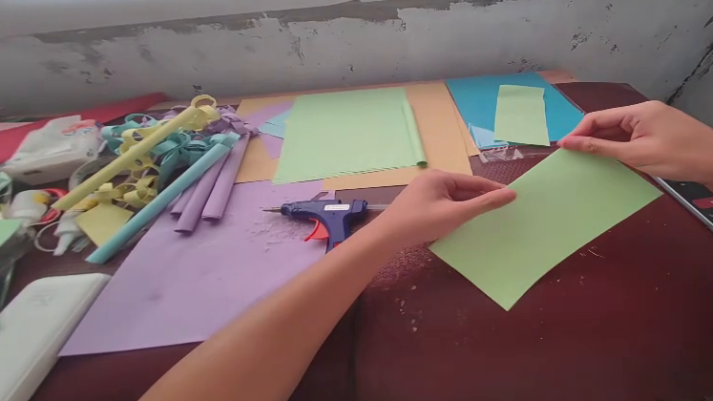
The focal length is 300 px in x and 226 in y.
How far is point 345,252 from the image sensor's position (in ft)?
0.895

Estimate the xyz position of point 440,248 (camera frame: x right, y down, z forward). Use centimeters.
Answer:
(8.4, 6.5, 30.9)

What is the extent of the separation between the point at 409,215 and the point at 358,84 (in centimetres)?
56.1

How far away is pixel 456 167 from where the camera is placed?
1.348 ft

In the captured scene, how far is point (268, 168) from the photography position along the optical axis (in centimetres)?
50.1

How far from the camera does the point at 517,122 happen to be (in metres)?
0.436

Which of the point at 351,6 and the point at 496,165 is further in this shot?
the point at 351,6

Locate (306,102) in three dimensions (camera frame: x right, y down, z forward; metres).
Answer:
(-0.101, -0.258, 0.617)

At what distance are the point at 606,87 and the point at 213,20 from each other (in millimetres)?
772

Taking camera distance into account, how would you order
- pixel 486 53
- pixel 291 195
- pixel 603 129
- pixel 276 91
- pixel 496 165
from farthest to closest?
pixel 276 91 > pixel 486 53 > pixel 291 195 > pixel 496 165 > pixel 603 129

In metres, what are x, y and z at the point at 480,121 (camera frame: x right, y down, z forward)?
(0.202, -0.170, 0.456)

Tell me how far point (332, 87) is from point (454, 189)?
55.4cm

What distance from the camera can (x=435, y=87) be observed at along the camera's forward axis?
0.561 meters

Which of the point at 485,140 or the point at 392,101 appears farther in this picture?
the point at 392,101

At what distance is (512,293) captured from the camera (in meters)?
0.291

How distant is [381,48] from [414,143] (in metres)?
0.333

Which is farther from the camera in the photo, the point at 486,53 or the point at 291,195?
the point at 486,53

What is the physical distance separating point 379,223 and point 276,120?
42.0cm

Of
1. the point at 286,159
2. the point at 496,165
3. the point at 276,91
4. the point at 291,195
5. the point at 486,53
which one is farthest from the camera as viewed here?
the point at 276,91

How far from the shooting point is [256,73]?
0.680 m

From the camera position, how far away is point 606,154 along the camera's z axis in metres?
0.215

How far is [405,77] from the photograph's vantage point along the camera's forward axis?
0.650 meters

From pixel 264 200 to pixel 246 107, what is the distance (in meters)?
0.330
